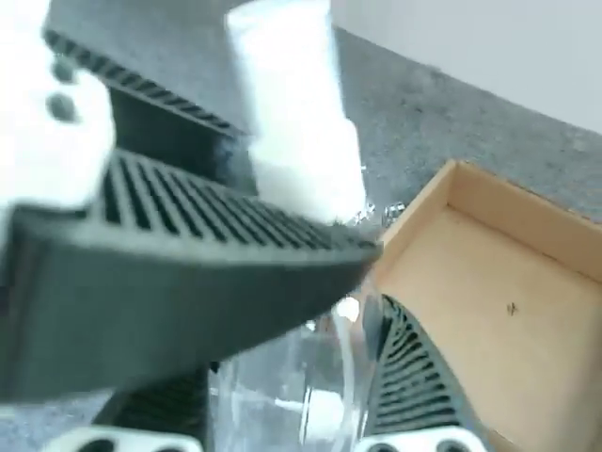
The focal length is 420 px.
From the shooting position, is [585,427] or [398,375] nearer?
[398,375]

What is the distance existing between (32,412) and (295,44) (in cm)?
23.8

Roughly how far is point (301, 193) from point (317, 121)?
14mm

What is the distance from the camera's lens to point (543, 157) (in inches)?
14.43

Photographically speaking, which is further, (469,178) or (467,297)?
(469,178)

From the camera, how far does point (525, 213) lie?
0.29 meters

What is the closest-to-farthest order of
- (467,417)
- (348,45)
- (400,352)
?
(467,417) < (400,352) < (348,45)

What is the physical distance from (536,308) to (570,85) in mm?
226

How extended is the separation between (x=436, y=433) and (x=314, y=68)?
6.7 cm

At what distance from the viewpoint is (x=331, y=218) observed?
0.09 m

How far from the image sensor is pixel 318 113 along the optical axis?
0.261 feet

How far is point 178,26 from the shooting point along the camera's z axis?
48.5 cm

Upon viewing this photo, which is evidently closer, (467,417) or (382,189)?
(467,417)

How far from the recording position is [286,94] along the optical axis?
0.249ft

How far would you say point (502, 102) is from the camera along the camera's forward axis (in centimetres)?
41.9

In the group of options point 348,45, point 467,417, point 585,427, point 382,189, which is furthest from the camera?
point 348,45

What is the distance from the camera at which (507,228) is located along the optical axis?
0.984 feet

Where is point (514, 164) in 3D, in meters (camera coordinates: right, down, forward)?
(0.171, -0.053, 0.359)

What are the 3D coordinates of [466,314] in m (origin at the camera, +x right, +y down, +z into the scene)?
(0.096, 0.055, 0.264)

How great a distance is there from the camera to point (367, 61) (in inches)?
17.96

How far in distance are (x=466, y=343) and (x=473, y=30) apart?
1.008 ft

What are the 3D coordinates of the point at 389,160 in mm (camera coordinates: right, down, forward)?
(66, -55, 356)
